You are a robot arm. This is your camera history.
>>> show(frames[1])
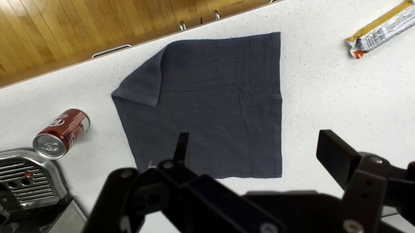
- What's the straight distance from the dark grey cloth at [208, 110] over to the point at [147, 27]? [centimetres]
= 91.9
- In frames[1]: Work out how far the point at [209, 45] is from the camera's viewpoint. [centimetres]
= 44.5
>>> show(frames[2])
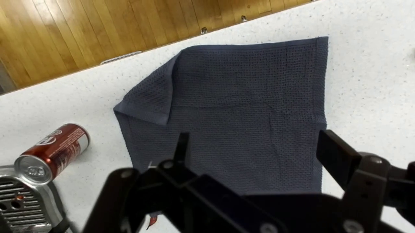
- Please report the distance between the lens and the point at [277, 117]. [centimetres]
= 38.5
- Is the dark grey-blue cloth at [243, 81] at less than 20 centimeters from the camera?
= No.
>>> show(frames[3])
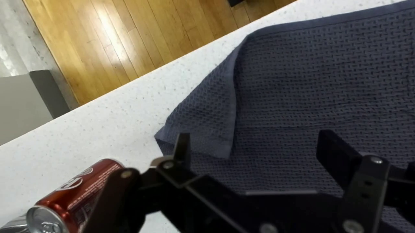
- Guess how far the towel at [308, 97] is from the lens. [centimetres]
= 22.8
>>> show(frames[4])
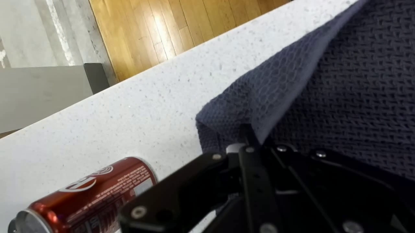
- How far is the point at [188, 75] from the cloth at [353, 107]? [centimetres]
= 12.6
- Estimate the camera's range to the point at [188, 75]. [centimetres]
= 20.4
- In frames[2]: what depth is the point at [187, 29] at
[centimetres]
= 116.9
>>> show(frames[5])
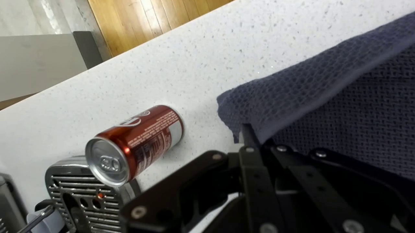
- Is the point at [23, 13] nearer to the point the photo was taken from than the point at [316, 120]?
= No.
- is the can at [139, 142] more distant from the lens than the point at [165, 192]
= Yes.
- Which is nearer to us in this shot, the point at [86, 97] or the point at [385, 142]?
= point at [385, 142]
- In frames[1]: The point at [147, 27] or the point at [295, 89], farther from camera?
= point at [147, 27]
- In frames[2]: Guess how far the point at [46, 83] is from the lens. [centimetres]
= 39.8
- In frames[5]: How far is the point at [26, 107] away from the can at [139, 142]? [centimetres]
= 34.9
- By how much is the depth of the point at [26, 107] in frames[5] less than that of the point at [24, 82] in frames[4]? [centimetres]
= 67.2
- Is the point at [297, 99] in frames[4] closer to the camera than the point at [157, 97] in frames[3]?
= Yes.
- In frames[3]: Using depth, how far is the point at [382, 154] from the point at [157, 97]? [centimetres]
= 23.8
